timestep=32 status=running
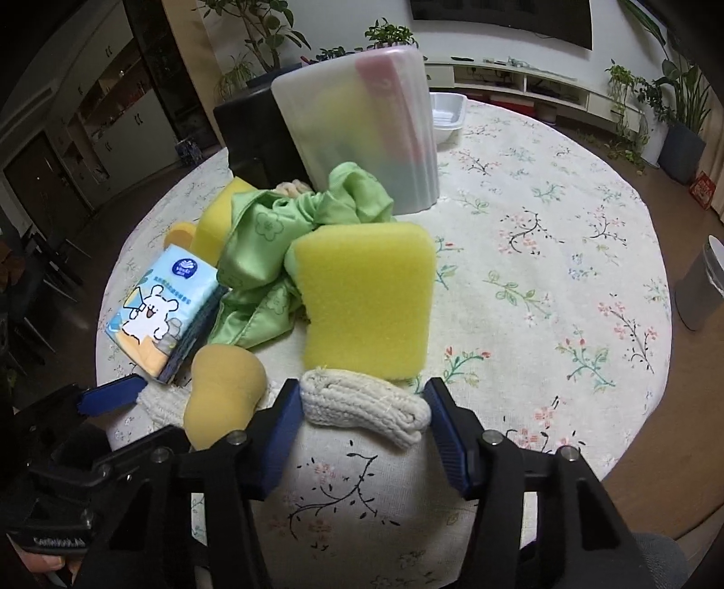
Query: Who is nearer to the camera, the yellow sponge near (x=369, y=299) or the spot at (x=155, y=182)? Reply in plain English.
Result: Weighing the yellow sponge near (x=369, y=299) against the spot at (x=155, y=182) for camera distance, the nearer is the yellow sponge near (x=369, y=299).
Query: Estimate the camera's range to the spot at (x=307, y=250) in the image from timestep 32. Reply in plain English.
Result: The range from the camera to the spot at (x=307, y=250) in the image from timestep 32 is 3.8 inches.
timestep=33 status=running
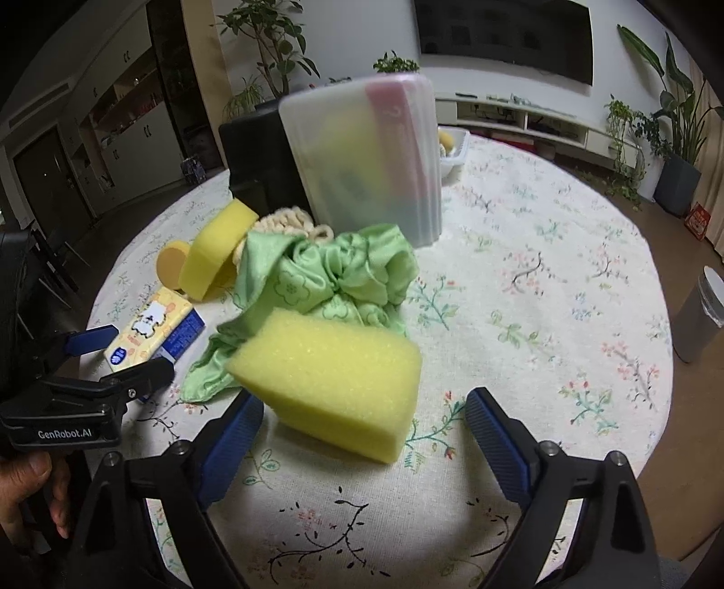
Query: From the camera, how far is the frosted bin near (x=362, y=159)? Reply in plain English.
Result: By my estimate, the frosted bin near (x=362, y=159) is 6.0 inches from the camera.
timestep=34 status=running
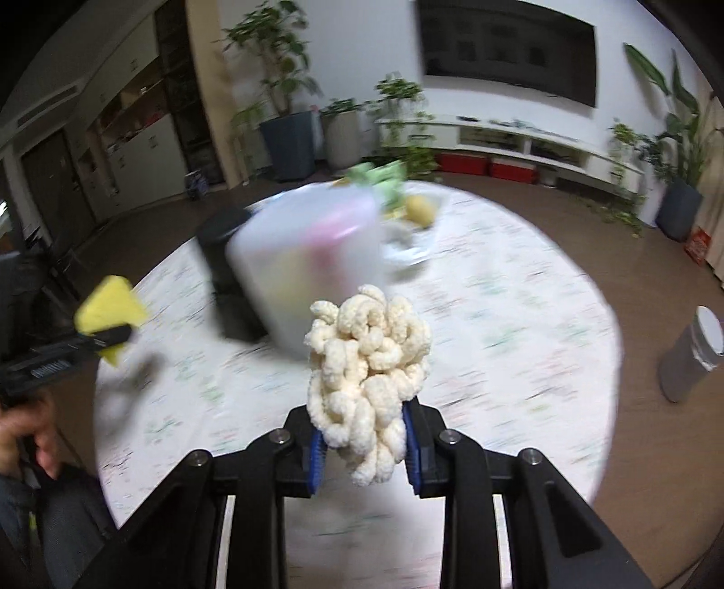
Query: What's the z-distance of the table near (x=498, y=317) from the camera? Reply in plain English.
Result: The image puts the table near (x=498, y=317) at a depth of 9.9 inches.
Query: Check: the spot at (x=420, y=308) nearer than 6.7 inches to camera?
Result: no
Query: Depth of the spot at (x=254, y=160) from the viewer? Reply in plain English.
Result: The image puts the spot at (x=254, y=160) at a depth of 82.3 inches.
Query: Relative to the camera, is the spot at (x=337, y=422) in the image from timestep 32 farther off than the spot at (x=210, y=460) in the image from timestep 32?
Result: yes
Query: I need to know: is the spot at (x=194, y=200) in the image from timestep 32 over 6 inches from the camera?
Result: yes
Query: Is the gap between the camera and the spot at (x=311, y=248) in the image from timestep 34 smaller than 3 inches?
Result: no
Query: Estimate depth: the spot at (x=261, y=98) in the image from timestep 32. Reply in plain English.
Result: Measured from the camera, the spot at (x=261, y=98) in the image from timestep 32 is 6.1 inches away.
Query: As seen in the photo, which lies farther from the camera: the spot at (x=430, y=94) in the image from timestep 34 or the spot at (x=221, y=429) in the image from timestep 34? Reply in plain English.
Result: From the camera's viewpoint, the farther of the spot at (x=430, y=94) in the image from timestep 34 and the spot at (x=221, y=429) in the image from timestep 34 is the spot at (x=430, y=94) in the image from timestep 34.
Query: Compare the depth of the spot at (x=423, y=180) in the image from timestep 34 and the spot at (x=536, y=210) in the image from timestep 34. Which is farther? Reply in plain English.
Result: Between the spot at (x=423, y=180) in the image from timestep 34 and the spot at (x=536, y=210) in the image from timestep 34, the one lying at greater depth is the spot at (x=423, y=180) in the image from timestep 34.
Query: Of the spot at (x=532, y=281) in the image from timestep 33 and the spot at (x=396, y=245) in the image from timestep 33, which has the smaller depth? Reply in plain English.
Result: Of the spot at (x=396, y=245) in the image from timestep 33 and the spot at (x=532, y=281) in the image from timestep 33, the one nearer the lens is the spot at (x=396, y=245) in the image from timestep 33.
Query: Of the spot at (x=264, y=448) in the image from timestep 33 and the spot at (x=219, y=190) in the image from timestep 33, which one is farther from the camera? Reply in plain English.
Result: Comparing the spot at (x=219, y=190) in the image from timestep 33 with the spot at (x=264, y=448) in the image from timestep 33, the object at greater depth is the spot at (x=219, y=190) in the image from timestep 33.
